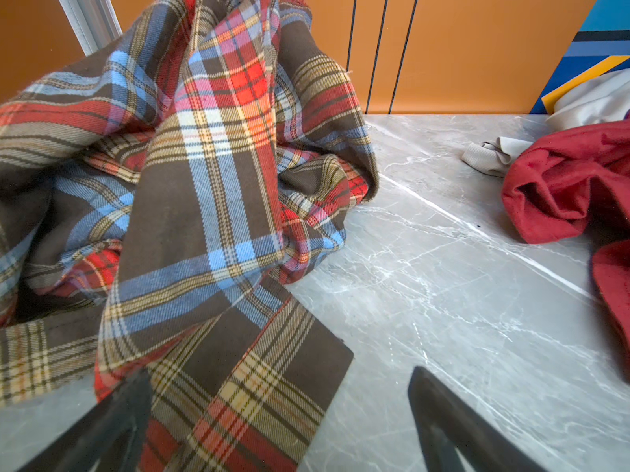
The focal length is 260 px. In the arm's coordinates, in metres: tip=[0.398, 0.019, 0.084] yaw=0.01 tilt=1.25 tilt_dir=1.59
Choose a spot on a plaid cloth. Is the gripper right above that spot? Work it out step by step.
Plaid cloth: pixel (199, 184)
Where the gripper would land: (284, 426)
Gap right in the image ≈ -0.035 m
Gap up in the image ≈ 0.069 m
Image right, in the arm's axes = (cos(yaw), sin(yaw)) = (cos(0.01), sin(0.01)) = (1.000, 0.010)
Image up, in the arm's axes = (-sin(yaw), cos(yaw)) = (-0.010, 1.000)
Move = gap right × image right + gap up × image up = -0.035 × (1.000, 0.010) + 0.069 × (-0.010, 1.000) = (-0.036, 0.069) m
Target = tip + move = (0.398, 0.019) + (-0.036, 0.069) = (0.362, 0.088) m
Length of the move = √((-0.036)² + 0.069²) = 0.078 m
Lined up (within 0.02 m)? 0.078 ≥ 0.02, so no
